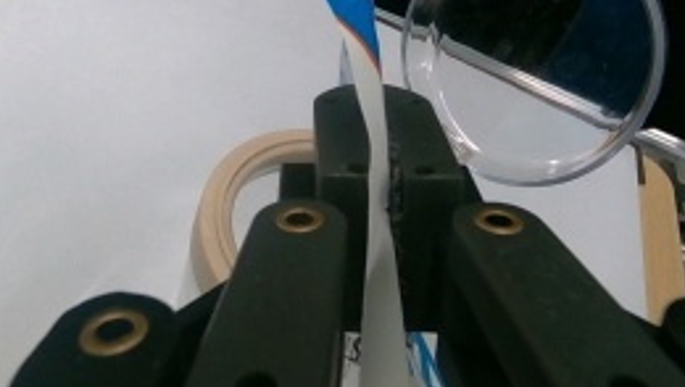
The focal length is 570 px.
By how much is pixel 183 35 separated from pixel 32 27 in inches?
3.28

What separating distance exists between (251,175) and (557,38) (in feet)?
0.347

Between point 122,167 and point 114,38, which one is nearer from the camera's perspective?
point 122,167

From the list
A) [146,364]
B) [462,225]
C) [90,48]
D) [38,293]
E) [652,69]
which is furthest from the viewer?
[90,48]

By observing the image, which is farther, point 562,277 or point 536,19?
point 536,19

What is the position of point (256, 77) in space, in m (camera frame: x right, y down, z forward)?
(-0.052, -0.071, 0.342)

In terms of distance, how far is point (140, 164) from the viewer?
0.920 ft

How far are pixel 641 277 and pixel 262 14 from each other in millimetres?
289

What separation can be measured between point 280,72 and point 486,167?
200 mm

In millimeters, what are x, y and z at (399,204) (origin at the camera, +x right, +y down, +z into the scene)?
(9, 1, 92)

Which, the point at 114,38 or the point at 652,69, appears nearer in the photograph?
the point at 652,69

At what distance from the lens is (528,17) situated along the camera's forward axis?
7.05 inches

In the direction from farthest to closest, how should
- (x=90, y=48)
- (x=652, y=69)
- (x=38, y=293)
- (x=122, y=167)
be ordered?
(x=90, y=48) > (x=122, y=167) > (x=38, y=293) > (x=652, y=69)

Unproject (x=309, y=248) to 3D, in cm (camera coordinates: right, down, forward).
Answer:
(-0.4, 0.7, 7.3)

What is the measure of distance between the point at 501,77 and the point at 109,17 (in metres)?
0.252

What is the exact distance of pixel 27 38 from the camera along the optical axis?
0.305 m

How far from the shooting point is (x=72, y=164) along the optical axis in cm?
26.8

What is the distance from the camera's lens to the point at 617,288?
332 millimetres

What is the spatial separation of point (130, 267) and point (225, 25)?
18.2 cm

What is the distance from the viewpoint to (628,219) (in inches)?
14.63

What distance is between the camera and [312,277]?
68mm

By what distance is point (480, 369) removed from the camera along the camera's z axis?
0.074 metres

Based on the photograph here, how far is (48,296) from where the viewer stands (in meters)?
0.230
